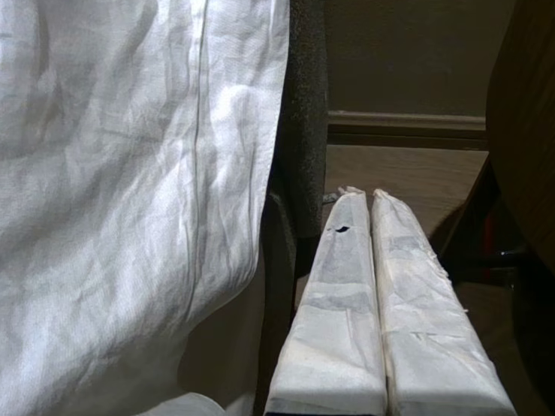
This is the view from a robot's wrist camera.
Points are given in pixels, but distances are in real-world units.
The estimated distance from pixel x=143, y=230 to pixel x=375, y=405 is 13.0cm.
Comparing how far pixel x=344, y=266 and pixel x=143, y=230 are from the camera, the nearer is pixel x=344, y=266.
In camera coordinates, pixel x=217, y=167 has a depth of 21.8cm.
The Euclidean distance from pixel x=217, y=167 to pixel x=344, y=266 measures 12.5cm.
The range from the camera to pixel x=375, y=405 is 7.1cm.
